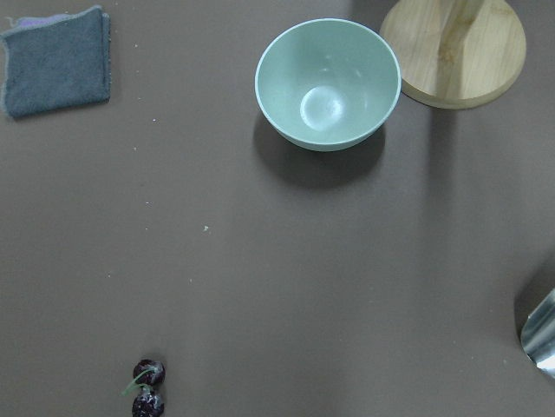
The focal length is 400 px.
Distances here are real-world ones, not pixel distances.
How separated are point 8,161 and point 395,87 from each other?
1.377ft

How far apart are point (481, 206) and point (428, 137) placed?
84mm

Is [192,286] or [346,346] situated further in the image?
[192,286]

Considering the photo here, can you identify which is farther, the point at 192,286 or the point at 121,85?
the point at 121,85

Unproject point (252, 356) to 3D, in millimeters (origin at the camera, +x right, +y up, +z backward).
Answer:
(-24, -136, -365)

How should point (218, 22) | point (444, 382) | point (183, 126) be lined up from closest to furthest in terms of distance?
point (444, 382)
point (183, 126)
point (218, 22)

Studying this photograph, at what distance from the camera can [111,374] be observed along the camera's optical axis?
372mm

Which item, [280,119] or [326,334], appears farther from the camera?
[280,119]

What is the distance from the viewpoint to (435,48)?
41.9 centimetres

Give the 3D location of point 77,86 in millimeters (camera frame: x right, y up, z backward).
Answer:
(-226, 136, -451)

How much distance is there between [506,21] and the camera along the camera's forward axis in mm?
419

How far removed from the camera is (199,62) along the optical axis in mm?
456

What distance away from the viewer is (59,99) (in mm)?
449

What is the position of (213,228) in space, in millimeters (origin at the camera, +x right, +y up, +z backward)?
(-65, -22, -401)

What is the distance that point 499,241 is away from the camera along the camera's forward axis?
37.1cm

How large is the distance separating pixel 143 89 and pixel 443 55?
0.327m

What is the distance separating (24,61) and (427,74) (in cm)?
45.8

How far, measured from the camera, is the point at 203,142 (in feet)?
1.404

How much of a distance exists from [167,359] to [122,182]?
187 mm

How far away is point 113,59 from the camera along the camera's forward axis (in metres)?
0.469

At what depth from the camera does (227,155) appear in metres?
0.421

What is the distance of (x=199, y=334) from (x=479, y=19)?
42.9 centimetres

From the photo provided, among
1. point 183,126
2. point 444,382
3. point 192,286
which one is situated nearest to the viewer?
point 444,382
